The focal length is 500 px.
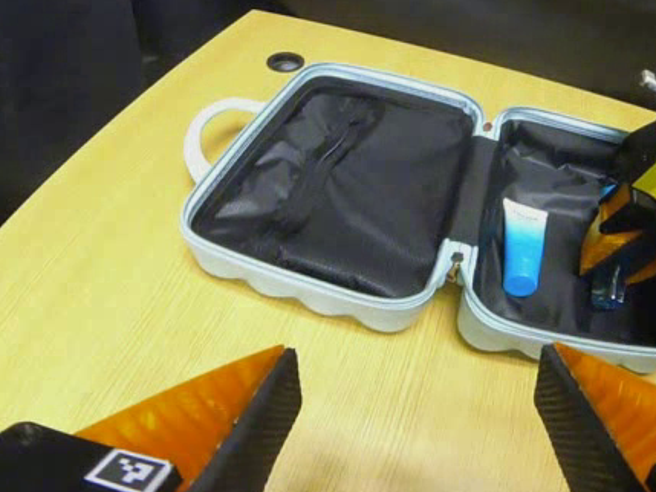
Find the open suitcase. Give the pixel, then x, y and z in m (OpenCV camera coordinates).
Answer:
(312, 286), at (-0.012, 0.036, 0.375)

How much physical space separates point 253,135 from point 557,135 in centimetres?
34.2

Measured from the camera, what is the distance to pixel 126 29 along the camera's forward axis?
715 mm

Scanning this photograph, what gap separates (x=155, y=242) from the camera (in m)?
0.445

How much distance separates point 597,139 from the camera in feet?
1.594

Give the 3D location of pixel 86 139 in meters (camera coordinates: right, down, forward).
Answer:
(-0.484, -0.205, 0.851)

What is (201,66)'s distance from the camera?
623 mm

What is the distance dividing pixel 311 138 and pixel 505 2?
37.6 centimetres

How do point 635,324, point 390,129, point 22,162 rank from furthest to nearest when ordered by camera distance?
point 22,162 > point 390,129 > point 635,324

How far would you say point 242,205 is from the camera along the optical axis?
0.426 m

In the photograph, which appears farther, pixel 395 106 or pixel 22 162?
pixel 22 162

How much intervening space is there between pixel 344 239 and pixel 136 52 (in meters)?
0.629

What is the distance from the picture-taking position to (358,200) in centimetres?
43.5

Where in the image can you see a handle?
(210, 126)

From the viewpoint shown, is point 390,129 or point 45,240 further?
point 390,129

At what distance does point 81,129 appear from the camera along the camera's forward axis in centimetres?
82.9

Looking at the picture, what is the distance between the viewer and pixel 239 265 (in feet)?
1.270

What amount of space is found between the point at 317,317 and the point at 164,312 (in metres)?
0.132

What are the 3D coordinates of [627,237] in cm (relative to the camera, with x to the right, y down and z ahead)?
(24.3, 0.1, 34.5)
